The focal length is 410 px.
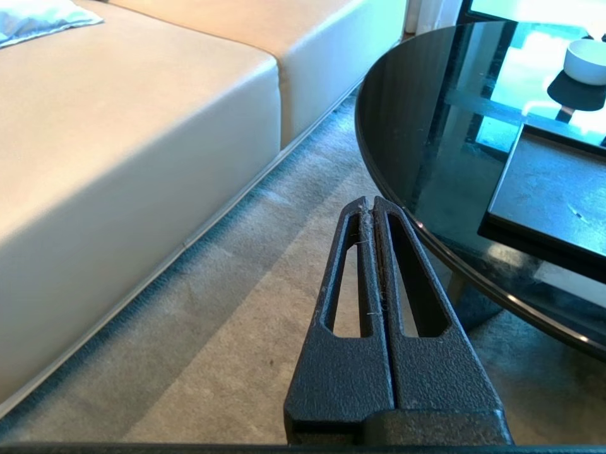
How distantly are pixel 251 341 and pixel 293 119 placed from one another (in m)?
0.580

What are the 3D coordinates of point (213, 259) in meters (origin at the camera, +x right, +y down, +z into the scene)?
(-0.222, 0.083, 1.057)

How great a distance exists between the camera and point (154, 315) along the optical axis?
37.26 inches

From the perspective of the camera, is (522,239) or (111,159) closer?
(522,239)

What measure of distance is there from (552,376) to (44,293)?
36.62 inches

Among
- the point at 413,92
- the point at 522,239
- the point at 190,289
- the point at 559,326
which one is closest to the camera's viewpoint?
the point at 559,326

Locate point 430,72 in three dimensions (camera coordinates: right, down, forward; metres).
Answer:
(0.253, -0.306, 0.803)

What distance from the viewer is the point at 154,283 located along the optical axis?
100.9 cm

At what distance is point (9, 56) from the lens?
2.723 ft

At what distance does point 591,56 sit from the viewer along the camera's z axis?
79.9 cm

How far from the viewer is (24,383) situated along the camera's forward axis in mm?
678

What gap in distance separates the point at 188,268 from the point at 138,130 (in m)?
0.437

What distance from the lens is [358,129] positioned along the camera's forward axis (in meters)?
0.669

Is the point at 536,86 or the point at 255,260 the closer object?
the point at 536,86

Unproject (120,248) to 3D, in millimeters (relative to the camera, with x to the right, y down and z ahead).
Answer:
(-307, 36, 724)

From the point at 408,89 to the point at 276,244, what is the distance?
51.3 cm

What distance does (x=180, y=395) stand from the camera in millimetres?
819

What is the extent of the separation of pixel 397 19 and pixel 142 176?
49.10 inches

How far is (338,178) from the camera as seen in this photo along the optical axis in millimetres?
1246

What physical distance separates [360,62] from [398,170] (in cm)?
90.6

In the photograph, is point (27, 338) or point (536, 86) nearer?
point (27, 338)

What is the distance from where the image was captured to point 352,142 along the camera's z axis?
4.473ft

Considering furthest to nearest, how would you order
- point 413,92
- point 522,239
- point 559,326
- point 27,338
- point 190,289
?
point 190,289, point 413,92, point 27,338, point 522,239, point 559,326
